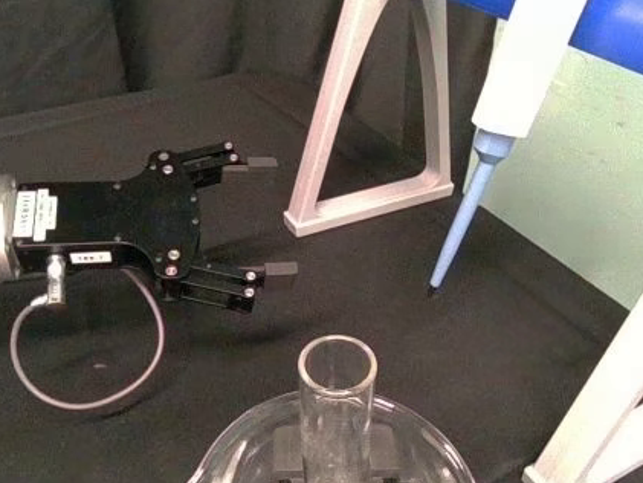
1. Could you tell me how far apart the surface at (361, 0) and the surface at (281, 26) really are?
0.375 metres.
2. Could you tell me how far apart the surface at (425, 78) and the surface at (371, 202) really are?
0.113 metres.
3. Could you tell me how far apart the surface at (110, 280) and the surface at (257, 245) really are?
0.121 metres.
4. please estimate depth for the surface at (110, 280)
0.443 metres.
